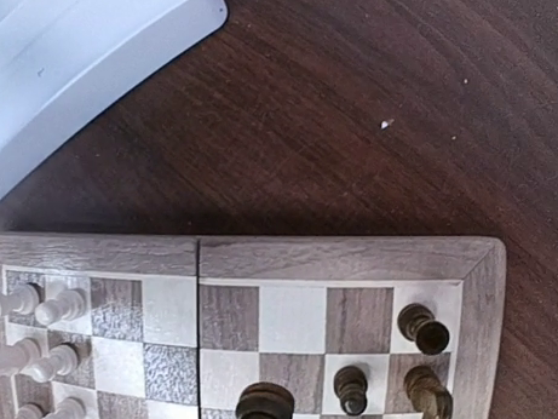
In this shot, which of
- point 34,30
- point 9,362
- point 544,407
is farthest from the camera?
point 34,30

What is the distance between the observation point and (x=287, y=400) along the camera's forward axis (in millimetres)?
99

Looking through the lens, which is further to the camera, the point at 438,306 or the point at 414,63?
the point at 414,63

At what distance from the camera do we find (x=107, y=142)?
0.713 feet

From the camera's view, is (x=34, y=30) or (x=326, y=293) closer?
(x=326, y=293)

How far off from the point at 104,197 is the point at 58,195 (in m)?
0.033

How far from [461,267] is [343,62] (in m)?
0.118

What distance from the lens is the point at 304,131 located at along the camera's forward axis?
207mm

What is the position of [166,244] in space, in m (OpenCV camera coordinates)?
(-0.052, 0.016, 0.185)

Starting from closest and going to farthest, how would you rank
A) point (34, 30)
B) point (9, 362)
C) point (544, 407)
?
point (9, 362) < point (544, 407) < point (34, 30)

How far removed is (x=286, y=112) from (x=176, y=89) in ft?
0.204

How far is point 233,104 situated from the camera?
8.32 inches

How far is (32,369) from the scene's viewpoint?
0.168m

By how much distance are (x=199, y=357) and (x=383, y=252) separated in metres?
0.097

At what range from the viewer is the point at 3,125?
223mm

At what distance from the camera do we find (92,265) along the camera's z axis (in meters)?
0.188

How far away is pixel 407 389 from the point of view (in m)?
0.167

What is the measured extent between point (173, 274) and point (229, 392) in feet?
0.204

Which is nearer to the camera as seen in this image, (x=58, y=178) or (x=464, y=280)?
(x=464, y=280)

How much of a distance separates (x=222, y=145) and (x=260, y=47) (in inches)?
2.29

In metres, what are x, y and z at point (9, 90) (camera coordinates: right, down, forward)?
(-0.176, -0.082, 0.223)

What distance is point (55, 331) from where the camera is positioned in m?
0.190

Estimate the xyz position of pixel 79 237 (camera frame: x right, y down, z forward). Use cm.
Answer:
(-10.0, 1.4, 19.0)
